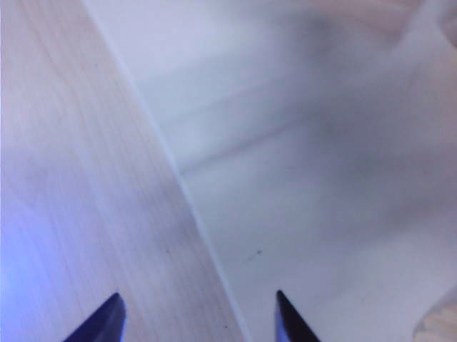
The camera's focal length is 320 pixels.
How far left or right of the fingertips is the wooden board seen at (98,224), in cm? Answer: 9.2cm to the left
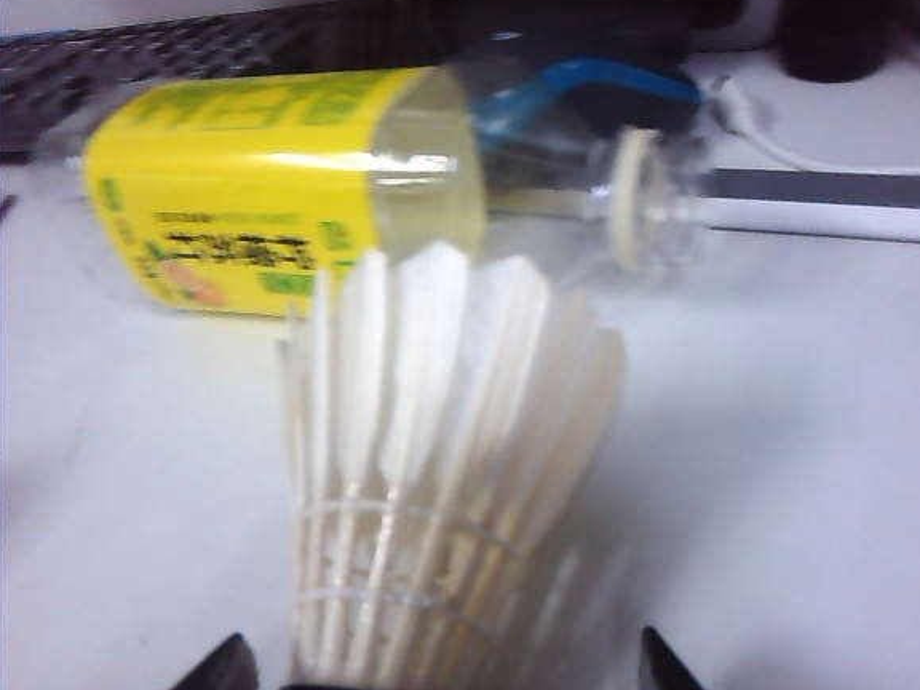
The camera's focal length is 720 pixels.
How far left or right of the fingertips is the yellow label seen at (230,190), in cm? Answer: 6.0cm to the left
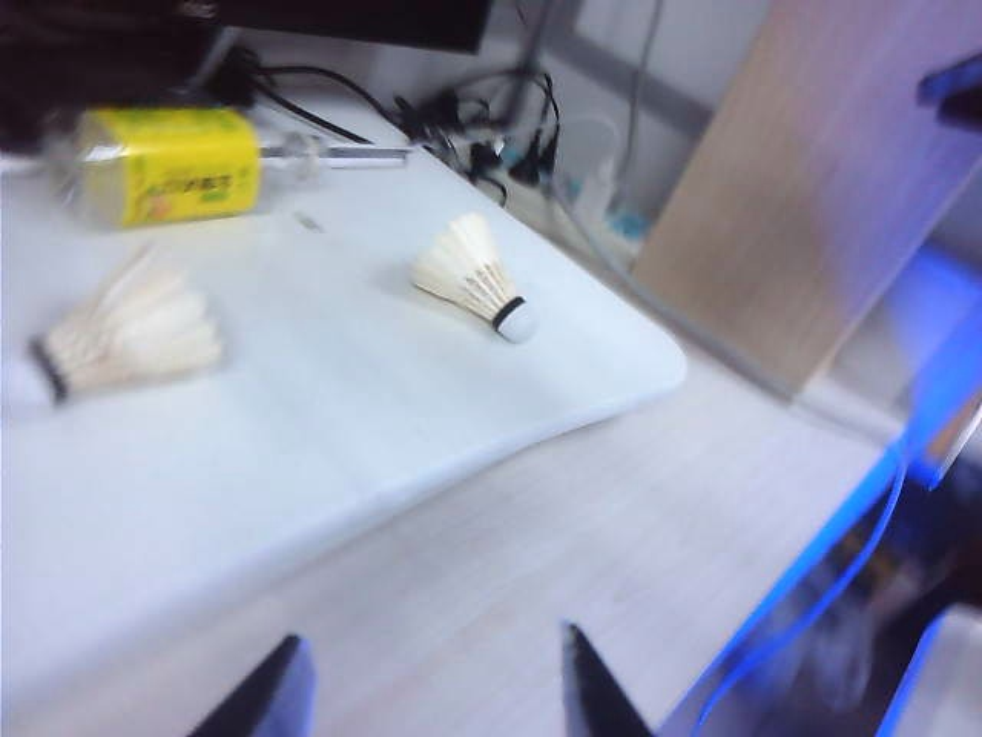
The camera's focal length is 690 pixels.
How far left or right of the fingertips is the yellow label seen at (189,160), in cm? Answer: 17.8cm to the left
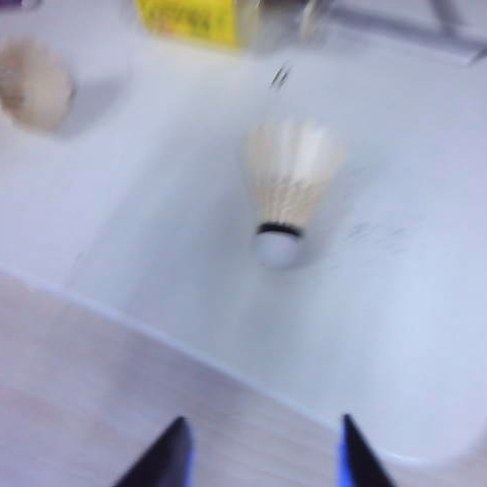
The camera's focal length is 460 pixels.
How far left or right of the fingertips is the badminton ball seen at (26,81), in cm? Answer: 19.9cm to the left
